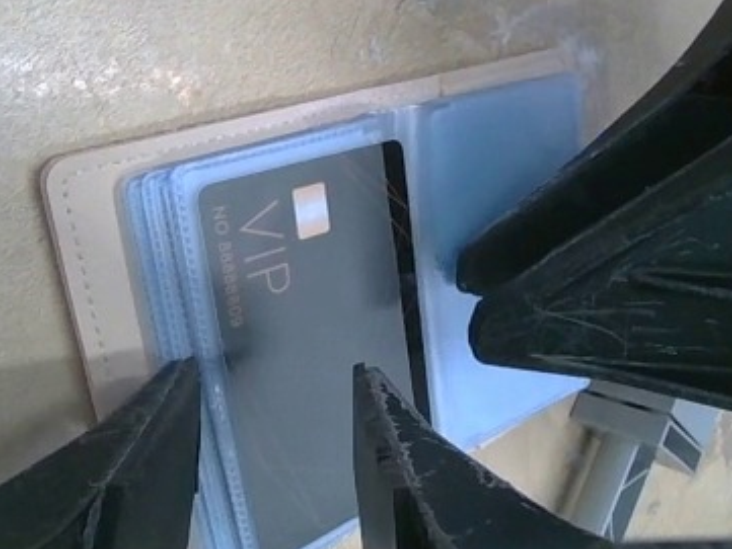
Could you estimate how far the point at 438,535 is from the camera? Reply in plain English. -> Looks like 7.3 centimeters.
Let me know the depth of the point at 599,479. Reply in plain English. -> It's roughly 26.0 centimeters from the lens.
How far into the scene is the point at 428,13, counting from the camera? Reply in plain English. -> 19.6 centimeters, roughly.
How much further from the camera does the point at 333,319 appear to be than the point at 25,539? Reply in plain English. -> Looks like 11.2 centimeters.
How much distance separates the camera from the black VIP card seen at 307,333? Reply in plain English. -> The depth is 17.8 centimeters.
